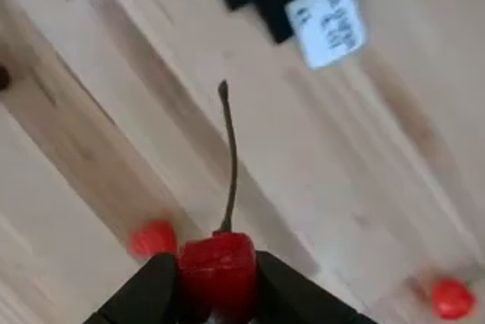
Question: If you subtract the horizontal image position of the white tag at pixel 325,18 from that of the red cherry at pixel 453,298, measured from the left edge, is the result positive?
Answer: yes

Question: If a robot told to pick up whichever of the white tag at pixel 325,18 or the red cherry at pixel 453,298 is on the right grabbed the wrong one, which did it grab?
Answer: the white tag

Question: Sweeping your gaze up the frame from its lower edge, which would you notice first, the red cherry at pixel 453,298 or the white tag at pixel 325,18?
Answer: the red cherry

